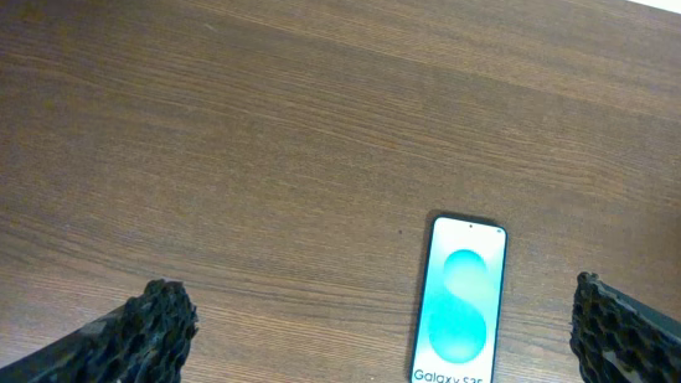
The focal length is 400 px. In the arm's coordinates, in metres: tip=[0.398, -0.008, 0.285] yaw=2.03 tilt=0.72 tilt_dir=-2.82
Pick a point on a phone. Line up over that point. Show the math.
Phone: at (463, 277)
Spot straight below the gripper: (345, 275)
Gap right in the picture: about 0.111 m
Gap up in the picture: about 0.000 m
Picture right, in the arm's axes = (cos(yaw), sin(yaw)) = (cos(2.03), sin(2.03)) = (-0.443, 0.896)
Picture up, in the arm's axes = (-sin(yaw), cos(yaw)) = (-0.896, -0.443)
Move = gap right * picture right + gap up * picture up = 0.111 * (-0.443, 0.896) + 0.000 * (-0.896, -0.443) = (-0.049, 0.099) m
Goal = tip + move = (0.398, -0.008) + (-0.049, 0.099) = (0.349, 0.091) m
Distance to move = sqrt((-0.049)^2 + 0.099^2) = 0.110 m
Lined up already (within 0.02 m)? 0.110 >= 0.02, so no
